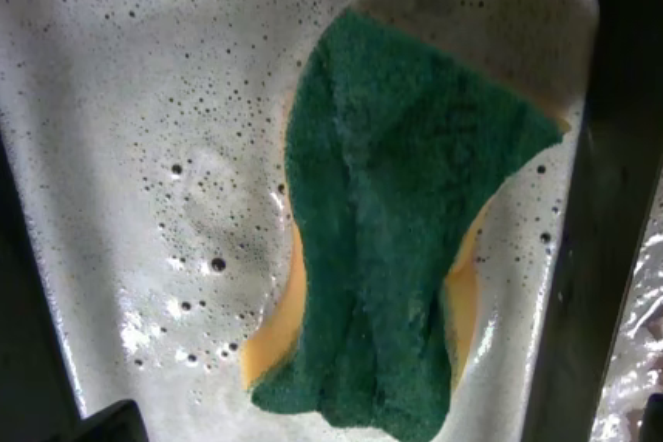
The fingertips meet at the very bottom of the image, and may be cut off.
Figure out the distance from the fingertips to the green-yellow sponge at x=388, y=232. Approximately 5.4 centimetres.
